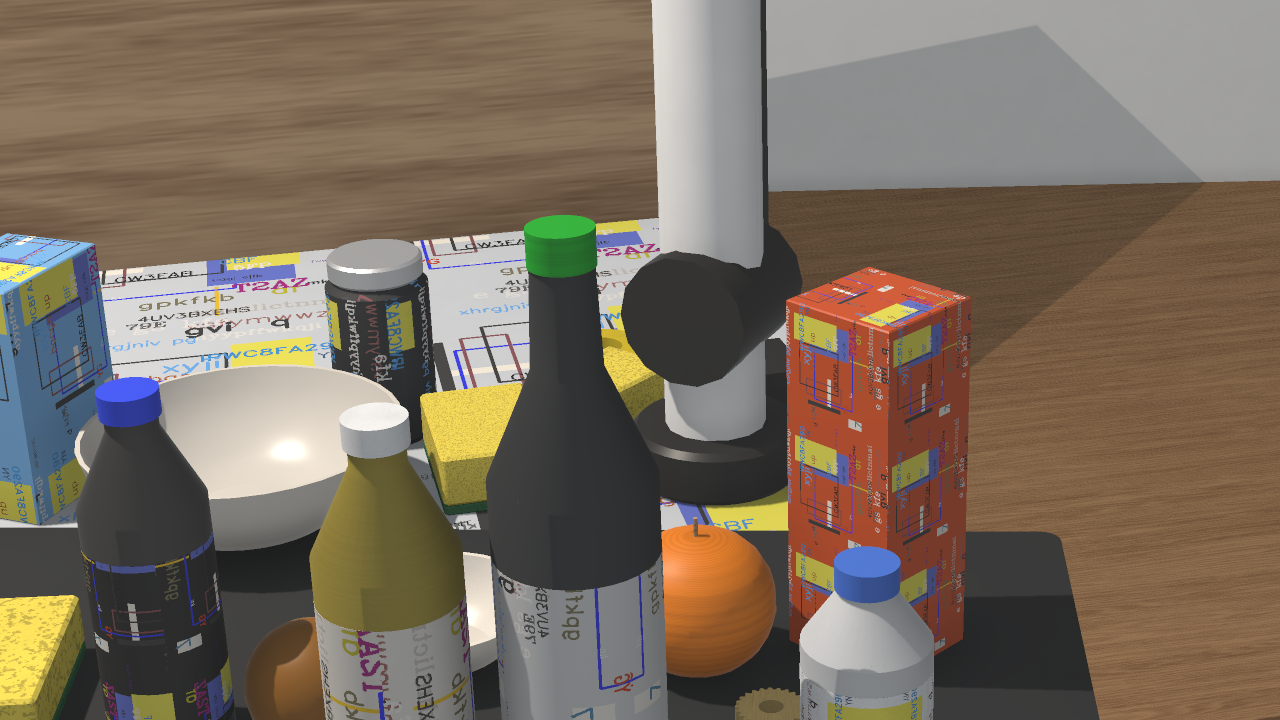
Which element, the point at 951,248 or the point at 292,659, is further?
the point at 951,248

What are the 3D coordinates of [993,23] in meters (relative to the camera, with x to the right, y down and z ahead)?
(0.744, -0.708, 4.623)

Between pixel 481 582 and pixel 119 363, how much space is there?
48.5cm

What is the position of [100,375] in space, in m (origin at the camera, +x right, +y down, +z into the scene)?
(-0.341, 0.010, 1.389)

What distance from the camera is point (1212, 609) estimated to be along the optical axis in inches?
119.56

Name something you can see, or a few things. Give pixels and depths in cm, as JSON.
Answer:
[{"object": "box", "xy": [879, 440], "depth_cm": 109.3}, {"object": "jar", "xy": [382, 319], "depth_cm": 139.5}]

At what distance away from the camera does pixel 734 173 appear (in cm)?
128.4

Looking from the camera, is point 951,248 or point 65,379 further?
point 951,248

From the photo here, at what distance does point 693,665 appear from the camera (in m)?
1.128

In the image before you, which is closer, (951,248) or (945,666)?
(945,666)

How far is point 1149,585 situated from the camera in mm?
3106

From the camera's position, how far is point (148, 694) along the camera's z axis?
1.073 m

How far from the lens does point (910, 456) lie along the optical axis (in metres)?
1.105

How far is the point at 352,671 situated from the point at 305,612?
0.280 metres

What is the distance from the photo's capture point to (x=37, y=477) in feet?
4.400

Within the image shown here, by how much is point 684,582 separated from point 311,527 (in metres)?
0.273

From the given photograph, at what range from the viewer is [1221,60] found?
15.207 ft

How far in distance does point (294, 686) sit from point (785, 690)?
0.249m
